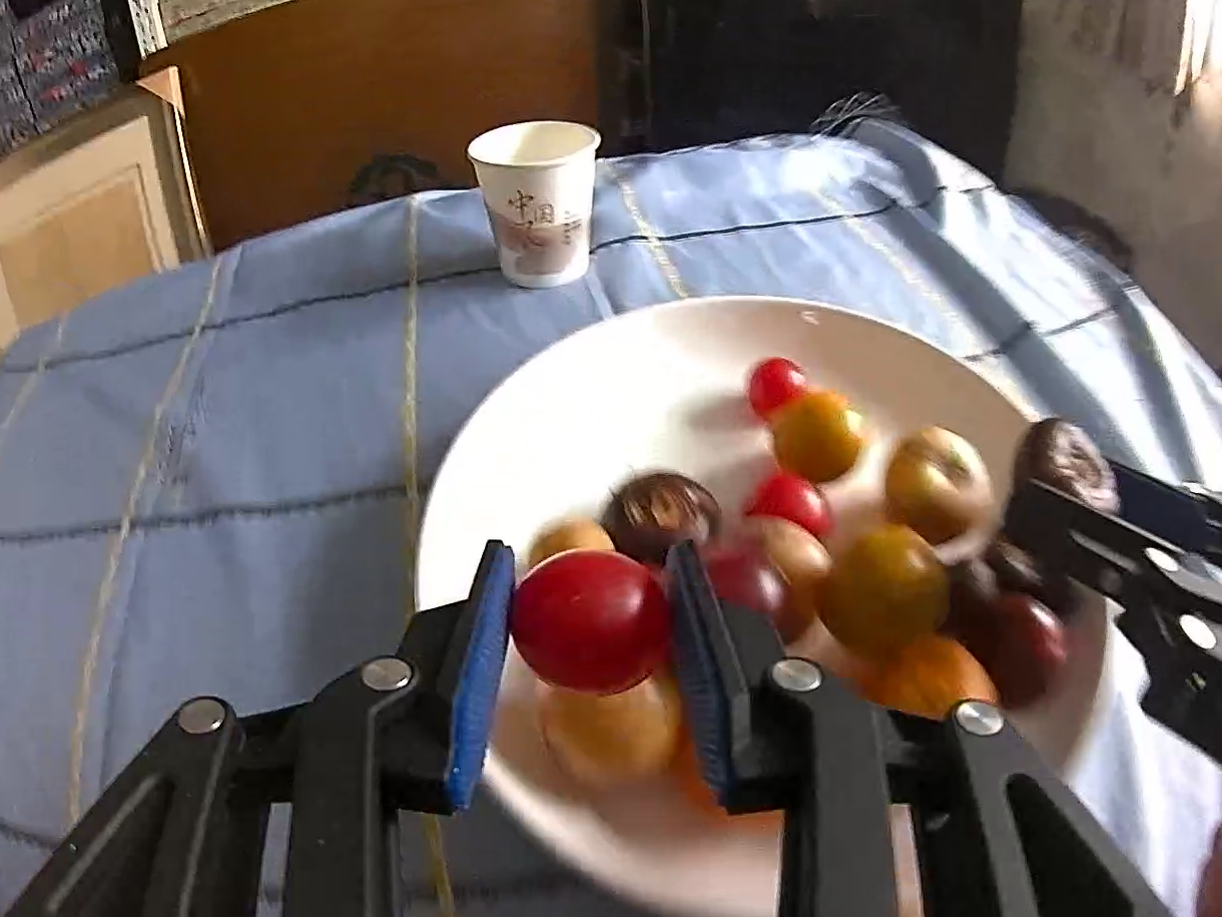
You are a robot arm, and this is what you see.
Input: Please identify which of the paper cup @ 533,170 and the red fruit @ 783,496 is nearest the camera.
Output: The red fruit.
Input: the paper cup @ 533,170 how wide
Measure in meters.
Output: Around 0.061 m.
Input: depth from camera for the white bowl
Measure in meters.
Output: Around 0.270 m.
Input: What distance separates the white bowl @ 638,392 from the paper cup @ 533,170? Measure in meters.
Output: Around 0.133 m.
